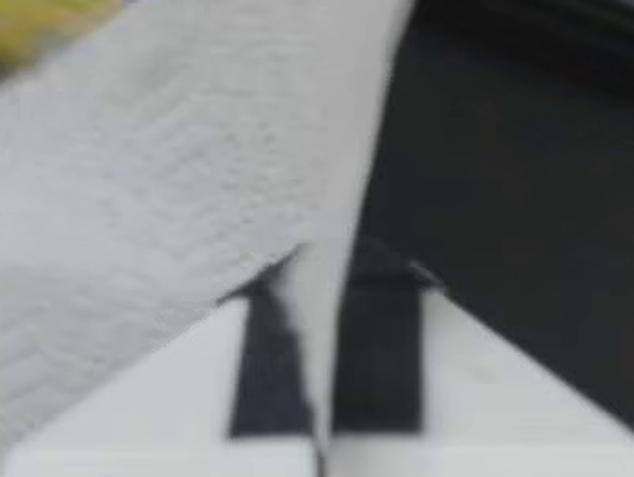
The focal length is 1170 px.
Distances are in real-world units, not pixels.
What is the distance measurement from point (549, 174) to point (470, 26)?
102 mm

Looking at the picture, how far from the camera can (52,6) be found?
0.386 metres

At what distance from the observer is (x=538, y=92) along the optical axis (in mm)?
505

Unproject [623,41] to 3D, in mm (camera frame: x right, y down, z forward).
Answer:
(142, -91, 542)

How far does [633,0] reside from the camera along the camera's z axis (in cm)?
56.0

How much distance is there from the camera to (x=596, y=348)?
395 millimetres

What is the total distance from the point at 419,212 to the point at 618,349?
0.088m

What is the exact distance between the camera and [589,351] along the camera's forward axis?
39.3 centimetres

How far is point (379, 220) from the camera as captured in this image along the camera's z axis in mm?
422

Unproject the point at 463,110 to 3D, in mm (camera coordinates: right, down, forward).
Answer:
(61, -53, 485)

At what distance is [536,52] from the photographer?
0.528 metres

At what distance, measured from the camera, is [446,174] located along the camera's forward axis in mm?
451

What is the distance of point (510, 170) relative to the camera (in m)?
0.459

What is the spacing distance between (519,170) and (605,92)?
8.2 centimetres

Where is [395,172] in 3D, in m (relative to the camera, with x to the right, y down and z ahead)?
(0.030, -0.025, 0.445)
